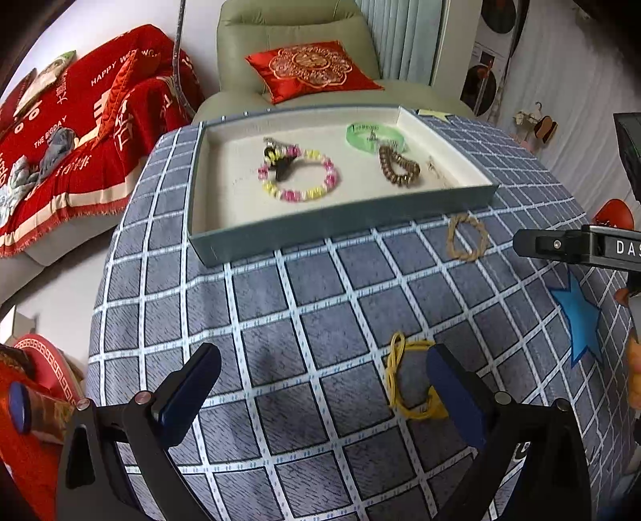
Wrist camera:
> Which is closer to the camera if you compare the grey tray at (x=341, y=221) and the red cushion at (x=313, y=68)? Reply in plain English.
The nearer one is the grey tray.
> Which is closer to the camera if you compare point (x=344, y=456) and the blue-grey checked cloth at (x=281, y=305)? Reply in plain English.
The nearer one is point (x=344, y=456).
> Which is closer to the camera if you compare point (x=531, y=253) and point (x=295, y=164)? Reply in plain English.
The nearer one is point (x=531, y=253).
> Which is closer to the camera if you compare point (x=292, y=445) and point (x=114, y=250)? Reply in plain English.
The nearer one is point (x=292, y=445).
